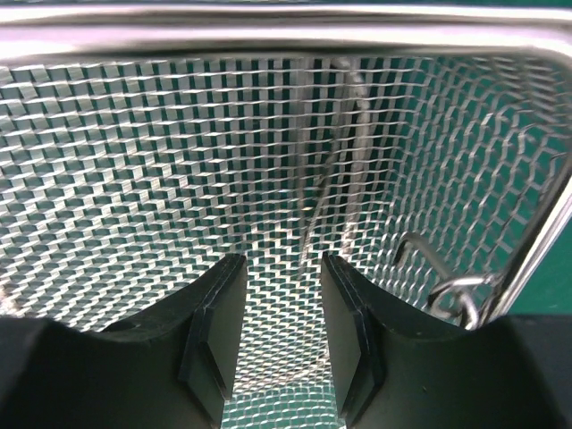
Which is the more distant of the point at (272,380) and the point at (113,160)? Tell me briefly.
Farther: the point at (272,380)

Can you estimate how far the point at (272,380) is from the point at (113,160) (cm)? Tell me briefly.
Estimated: 17.0 centimeters.

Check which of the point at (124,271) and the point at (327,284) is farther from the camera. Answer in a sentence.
The point at (124,271) is more distant.

